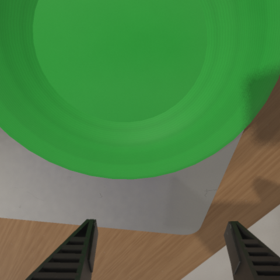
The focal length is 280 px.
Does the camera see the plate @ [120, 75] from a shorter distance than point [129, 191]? Yes
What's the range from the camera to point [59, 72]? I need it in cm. Looks like 19.7 cm.
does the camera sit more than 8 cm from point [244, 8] Yes
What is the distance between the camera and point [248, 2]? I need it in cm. It's 15.8 cm away.
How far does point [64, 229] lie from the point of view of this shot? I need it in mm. Point [64, 229] sits about 319 mm away.
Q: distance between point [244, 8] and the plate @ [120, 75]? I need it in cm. Just about 8.9 cm.
